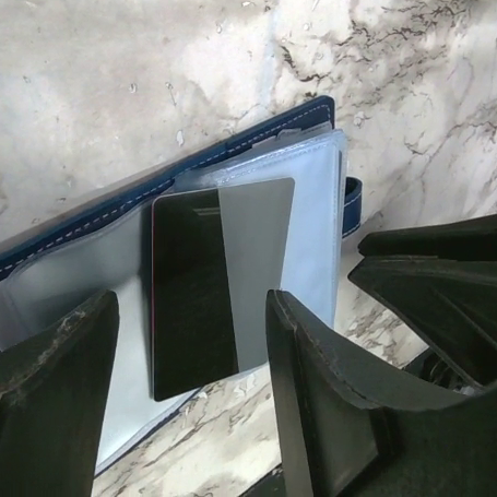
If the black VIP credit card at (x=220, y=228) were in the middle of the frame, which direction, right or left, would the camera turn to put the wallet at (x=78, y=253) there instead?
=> Left
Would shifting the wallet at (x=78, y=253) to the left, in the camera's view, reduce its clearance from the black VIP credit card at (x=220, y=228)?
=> No
